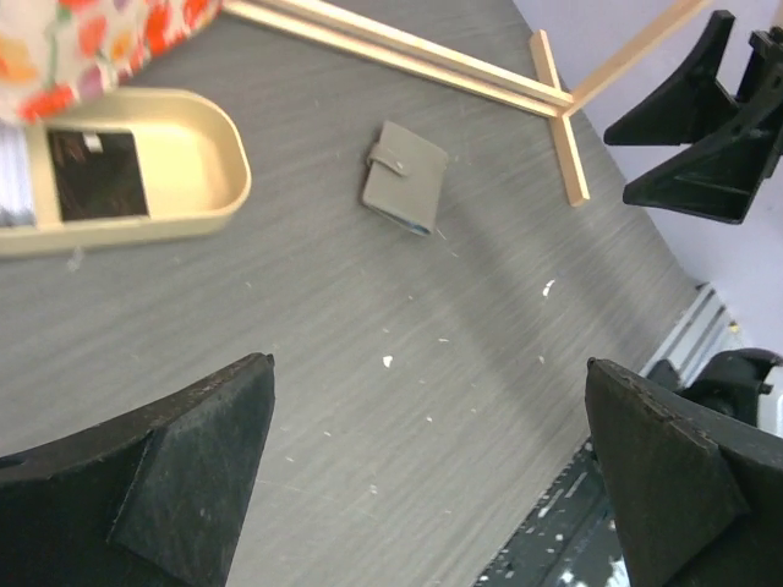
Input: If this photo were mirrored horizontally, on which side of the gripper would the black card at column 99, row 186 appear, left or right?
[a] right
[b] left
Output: [a]
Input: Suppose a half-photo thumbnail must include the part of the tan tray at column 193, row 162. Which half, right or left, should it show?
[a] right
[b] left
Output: [b]
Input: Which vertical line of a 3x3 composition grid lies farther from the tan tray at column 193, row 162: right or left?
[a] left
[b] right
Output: [b]
